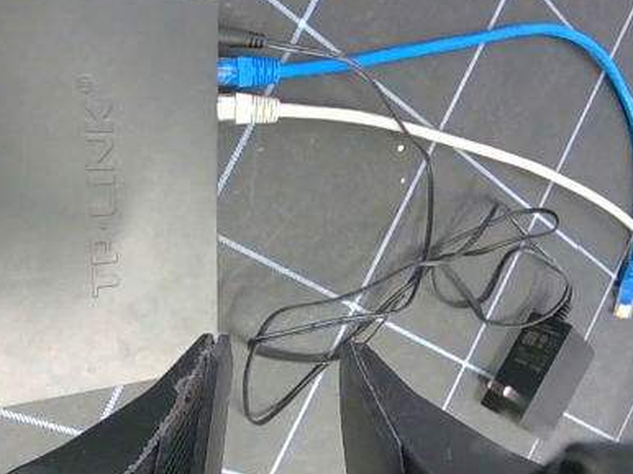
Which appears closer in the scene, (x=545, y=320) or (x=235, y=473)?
(x=235, y=473)

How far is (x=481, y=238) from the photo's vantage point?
40.3 cm

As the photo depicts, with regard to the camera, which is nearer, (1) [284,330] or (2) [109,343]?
(2) [109,343]

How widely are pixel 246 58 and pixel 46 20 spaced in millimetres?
85

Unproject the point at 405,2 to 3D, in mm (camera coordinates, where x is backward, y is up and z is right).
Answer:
(-341, 121, 46)

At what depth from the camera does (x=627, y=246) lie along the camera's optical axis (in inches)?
19.15

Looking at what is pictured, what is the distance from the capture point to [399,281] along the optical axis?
37.3 cm

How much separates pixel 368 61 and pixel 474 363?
207 millimetres

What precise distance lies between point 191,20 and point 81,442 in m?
0.207

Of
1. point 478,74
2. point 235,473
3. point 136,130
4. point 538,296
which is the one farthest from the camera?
point 538,296

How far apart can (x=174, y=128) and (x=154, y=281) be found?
63 mm

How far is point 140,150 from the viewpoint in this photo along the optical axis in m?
0.254

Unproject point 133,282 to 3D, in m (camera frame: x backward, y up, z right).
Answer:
(-0.262, -0.019, -0.075)

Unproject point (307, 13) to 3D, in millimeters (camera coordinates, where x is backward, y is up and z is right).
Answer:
(-312, 106, -4)

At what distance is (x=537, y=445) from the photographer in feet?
1.533

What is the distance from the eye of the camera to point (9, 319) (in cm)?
23.8

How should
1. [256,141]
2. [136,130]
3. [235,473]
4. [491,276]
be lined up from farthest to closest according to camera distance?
[491,276] → [235,473] → [256,141] → [136,130]

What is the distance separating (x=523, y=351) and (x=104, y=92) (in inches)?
12.29

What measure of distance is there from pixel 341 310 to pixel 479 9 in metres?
0.185

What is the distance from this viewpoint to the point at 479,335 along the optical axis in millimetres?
418

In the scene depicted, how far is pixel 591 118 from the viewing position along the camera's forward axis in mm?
437

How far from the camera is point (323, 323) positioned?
34.9cm

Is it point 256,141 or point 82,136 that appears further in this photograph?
point 256,141
